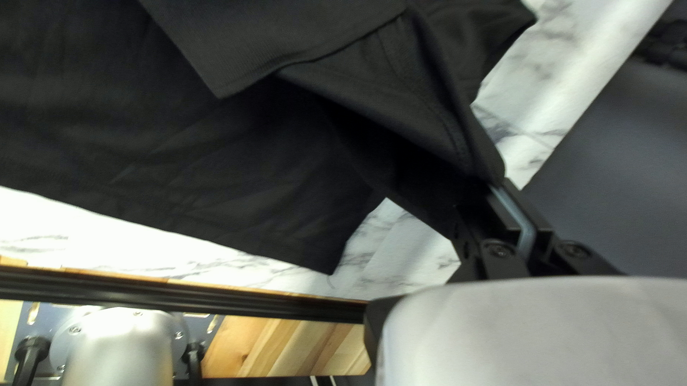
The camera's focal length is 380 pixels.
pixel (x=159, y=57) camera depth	262 mm
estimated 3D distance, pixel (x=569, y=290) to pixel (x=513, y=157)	412 mm
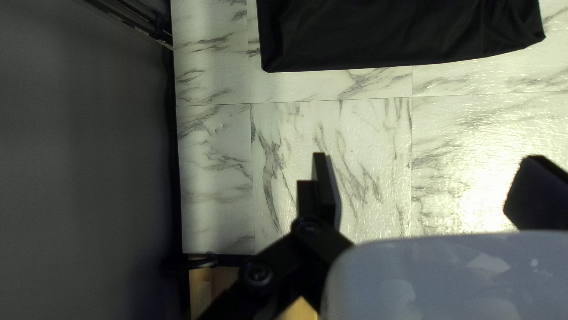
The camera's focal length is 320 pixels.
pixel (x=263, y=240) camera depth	656 mm
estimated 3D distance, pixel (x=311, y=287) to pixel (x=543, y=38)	668 mm
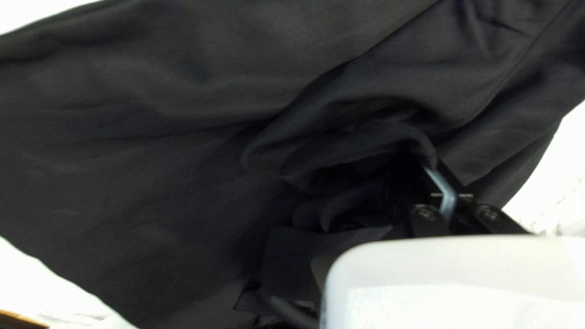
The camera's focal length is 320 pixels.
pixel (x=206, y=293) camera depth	272 mm
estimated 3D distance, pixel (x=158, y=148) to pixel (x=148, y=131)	17 mm
